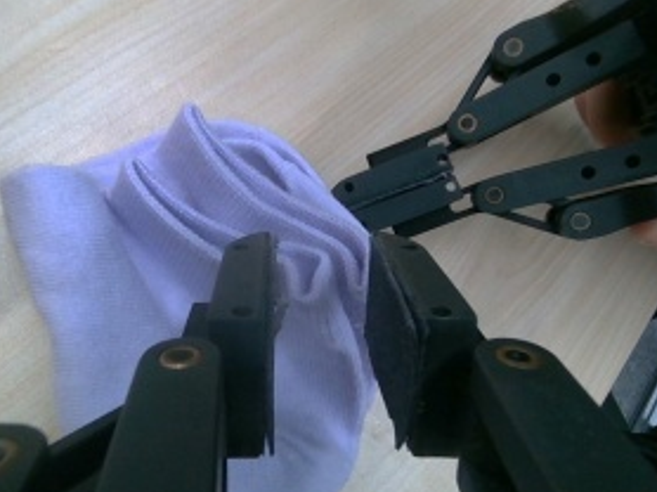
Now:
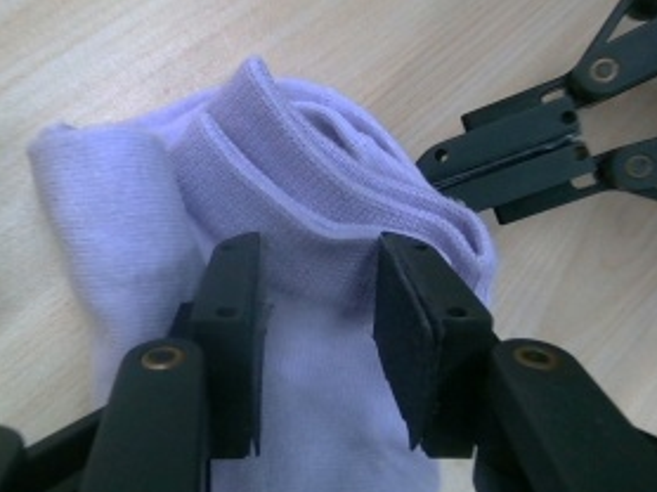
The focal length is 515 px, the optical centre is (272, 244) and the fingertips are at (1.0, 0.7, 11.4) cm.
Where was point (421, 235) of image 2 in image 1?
[323, 250]
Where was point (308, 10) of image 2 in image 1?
[250, 63]
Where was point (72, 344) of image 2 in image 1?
[50, 339]
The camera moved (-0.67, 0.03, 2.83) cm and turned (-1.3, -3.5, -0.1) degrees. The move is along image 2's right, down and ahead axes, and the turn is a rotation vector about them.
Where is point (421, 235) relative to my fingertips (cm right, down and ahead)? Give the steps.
In image 1: (323, 250)
Lens distortion: small
With the camera's turn undone = (323, 250) rotated by (1.3, 3.5, 0.1) degrees = (355, 238)
Shift in x = 355 - 421 = -66 px
Pixels from centre = 355 - 272 = 83 px
Depth = (focal length · move right - pixels from centre · move ahead) / shift = (515 · (-0.67) - 83 · 2.83) / (-66) = (-345.05 - 234.89) / (-66) = -579.94 / (-66) = 8.8 cm
Right of the camera = (x - centre x) · depth / focal length = (421 - 272) · 8.8 / 515 = 2.5 cm
Down from the camera = (y - centre y) · depth / focal length = (235 - 244) · 8.8 / 515 = -0.2 cm
Offset = (right, down, depth) - fingertips = (2.5, -0.2, 8.8) - (1.0, 0.7, 11.4) = (1.5, -0.9, -2.6) cm
If I closed now, would that point be between the fingertips? maybe
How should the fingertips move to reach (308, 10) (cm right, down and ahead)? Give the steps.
In image 1: (250, 63)
Lens distortion: small
With the camera's turn undone = (250, 63) rotated by (1.3, 3.5, 0.1) degrees = (282, 50)
Shift in y = 50 - 10 = 40 px
Pixels from centre = 50 - 244 = -194 px
Depth = (focal length · move down - pixels from centre · move ahead) / shift = (515 · 0.03 - (-194) · 2.83) / 40 = (15.45 - (-549.02)) / 40 = 564.47 / 40 = 14.1 cm
Right of the camera = (x - centre x) · depth / focal length = (308 - 272) · 14.1 / 515 = 1.0 cm
Down from the camera = (y - centre y) · depth / focal length = (10 - 244) · 14.1 / 515 = -6.4 cm
Offset = (right, down, depth) - fingertips = (1.0, -6.4, 14.1) - (1.0, 0.7, 11.4) = (0.0, -7.1, 2.7) cm
If I closed now, would that point be between the fingertips? no
